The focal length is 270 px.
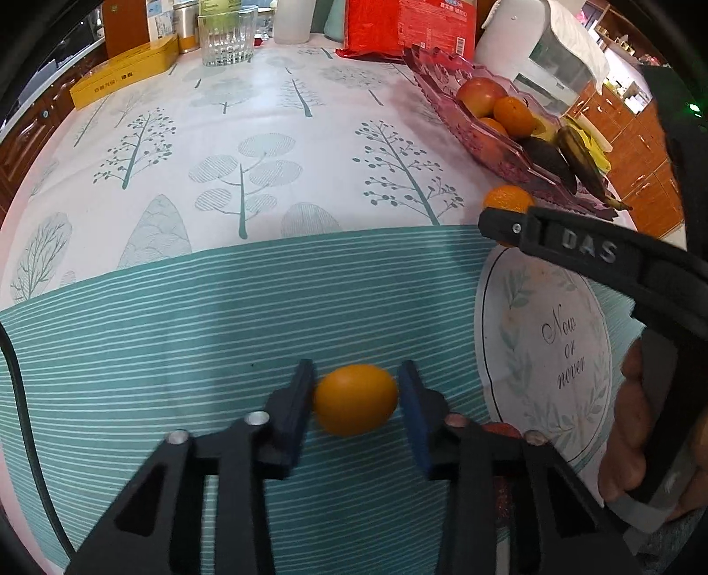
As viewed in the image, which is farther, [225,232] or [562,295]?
[562,295]

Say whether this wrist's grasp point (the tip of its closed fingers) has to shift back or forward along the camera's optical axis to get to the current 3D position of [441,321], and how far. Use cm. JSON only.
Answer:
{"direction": "forward", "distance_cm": 2.4}

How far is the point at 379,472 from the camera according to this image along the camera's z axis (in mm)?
117

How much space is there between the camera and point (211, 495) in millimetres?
95

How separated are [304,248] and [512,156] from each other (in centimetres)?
15.2

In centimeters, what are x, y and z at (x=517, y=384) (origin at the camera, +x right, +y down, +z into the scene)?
(10.9, 5.6, 15.0)

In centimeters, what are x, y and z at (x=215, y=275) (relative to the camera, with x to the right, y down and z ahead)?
(-7.5, -1.4, 13.5)

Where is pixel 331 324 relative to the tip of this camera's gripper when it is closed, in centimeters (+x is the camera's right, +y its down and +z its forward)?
(-1.1, -2.2, 0.9)

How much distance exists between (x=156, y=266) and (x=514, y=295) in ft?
0.785

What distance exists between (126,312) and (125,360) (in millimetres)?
28

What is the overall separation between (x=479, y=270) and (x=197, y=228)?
0.187 m

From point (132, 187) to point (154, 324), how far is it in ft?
0.387

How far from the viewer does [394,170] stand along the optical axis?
0.635 ft

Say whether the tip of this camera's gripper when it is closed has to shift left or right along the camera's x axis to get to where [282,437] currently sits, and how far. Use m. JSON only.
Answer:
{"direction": "left", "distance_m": 0.021}

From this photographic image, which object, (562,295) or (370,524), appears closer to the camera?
(370,524)

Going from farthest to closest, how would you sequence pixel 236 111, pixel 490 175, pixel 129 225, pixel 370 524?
pixel 490 175 > pixel 236 111 > pixel 129 225 > pixel 370 524

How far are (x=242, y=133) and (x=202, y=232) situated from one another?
10.3cm

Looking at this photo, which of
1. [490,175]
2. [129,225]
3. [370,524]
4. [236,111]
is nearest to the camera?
[370,524]

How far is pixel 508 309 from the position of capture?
16.9 centimetres

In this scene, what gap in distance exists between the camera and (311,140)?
0.189 meters

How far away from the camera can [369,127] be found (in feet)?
0.693

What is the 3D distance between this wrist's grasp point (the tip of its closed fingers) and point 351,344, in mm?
14

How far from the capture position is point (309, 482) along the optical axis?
0.108 m

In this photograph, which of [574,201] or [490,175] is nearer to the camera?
[574,201]

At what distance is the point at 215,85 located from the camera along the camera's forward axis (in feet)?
0.675

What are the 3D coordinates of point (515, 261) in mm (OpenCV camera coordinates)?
(130, -31, 188)

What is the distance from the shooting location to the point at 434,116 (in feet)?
0.814
